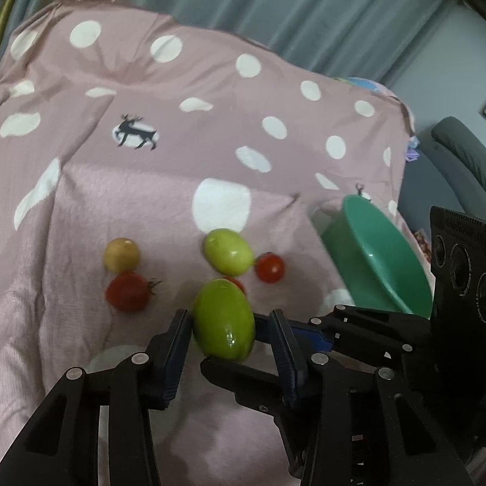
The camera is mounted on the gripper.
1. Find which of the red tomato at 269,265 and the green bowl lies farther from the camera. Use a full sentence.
Of the pair the red tomato at 269,265 and the green bowl, the one farther out is the green bowl.
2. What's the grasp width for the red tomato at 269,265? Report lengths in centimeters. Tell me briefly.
The red tomato at 269,265 is roughly 3cm across.
